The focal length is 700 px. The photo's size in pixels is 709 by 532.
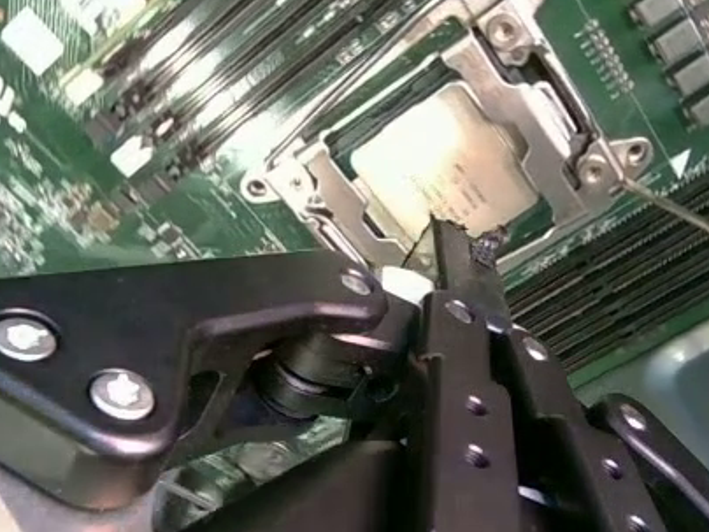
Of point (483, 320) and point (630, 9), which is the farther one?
point (630, 9)

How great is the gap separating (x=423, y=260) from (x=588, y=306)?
0.09 meters

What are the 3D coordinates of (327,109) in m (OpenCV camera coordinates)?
(-0.007, -0.042, 0.193)

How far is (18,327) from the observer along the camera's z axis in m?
0.07

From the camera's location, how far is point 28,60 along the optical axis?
0.20 metres

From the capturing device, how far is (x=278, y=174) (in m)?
0.20

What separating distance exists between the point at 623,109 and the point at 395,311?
0.355ft

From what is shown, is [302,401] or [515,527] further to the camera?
[302,401]

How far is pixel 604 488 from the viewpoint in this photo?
8.4 centimetres

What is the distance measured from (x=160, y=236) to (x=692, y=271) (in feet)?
0.54

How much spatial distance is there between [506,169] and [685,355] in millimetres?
89

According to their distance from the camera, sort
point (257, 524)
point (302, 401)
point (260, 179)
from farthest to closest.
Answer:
point (260, 179) > point (302, 401) > point (257, 524)

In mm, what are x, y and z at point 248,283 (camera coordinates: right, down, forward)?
(-15, 3, 100)

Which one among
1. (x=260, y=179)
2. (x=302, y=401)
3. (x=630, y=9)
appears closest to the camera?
(x=302, y=401)

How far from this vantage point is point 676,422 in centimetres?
19.8

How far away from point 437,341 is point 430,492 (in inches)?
1.36

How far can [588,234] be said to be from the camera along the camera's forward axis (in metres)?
0.20

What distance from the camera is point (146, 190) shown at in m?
0.21

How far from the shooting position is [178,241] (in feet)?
0.72

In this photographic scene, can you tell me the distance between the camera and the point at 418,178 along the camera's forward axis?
19.4 centimetres

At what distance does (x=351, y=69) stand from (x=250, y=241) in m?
0.06

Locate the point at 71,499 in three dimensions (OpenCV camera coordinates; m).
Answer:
(-0.028, 0.023, 0.070)

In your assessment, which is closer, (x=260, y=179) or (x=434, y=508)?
(x=434, y=508)
